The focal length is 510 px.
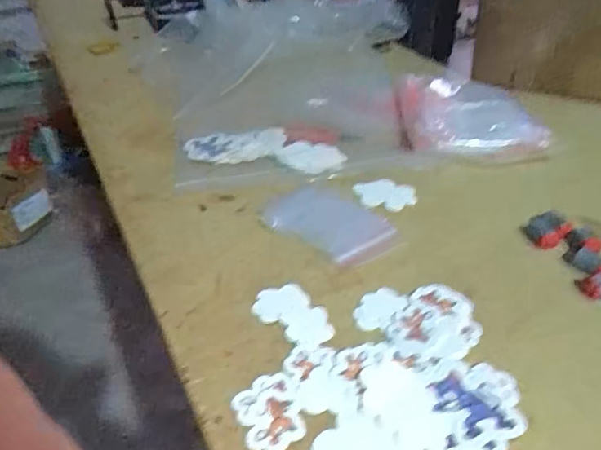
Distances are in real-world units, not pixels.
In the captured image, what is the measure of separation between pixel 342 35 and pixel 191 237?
19.88 inches

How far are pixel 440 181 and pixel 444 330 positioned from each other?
0.218 metres

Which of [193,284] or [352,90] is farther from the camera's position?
[352,90]

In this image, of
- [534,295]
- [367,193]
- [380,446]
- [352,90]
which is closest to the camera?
[380,446]

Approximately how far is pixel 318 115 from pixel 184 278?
0.329 metres

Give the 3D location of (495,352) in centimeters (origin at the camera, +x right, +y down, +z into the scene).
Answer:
(13.5, 8.9, 34.7)

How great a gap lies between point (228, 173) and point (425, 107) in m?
0.258

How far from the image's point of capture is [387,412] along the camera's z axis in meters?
0.314

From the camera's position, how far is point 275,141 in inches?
23.15

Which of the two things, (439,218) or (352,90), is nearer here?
(439,218)

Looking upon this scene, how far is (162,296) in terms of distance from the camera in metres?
0.405

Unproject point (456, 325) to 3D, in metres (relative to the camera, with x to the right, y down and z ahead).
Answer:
(0.114, 0.073, 0.367)

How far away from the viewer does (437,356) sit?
1.133ft

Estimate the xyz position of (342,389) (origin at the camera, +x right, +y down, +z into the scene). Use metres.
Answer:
(0.027, 0.105, 0.328)

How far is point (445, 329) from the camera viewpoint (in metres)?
0.363

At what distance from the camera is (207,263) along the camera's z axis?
438mm

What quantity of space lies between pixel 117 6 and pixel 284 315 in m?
0.885

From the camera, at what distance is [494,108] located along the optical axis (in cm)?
61.0

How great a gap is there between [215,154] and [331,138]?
138mm

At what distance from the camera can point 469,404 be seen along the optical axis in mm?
314

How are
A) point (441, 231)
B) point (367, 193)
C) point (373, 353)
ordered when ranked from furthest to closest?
point (367, 193) > point (441, 231) > point (373, 353)

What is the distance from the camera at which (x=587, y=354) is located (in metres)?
0.345

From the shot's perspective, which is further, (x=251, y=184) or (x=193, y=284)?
(x=251, y=184)
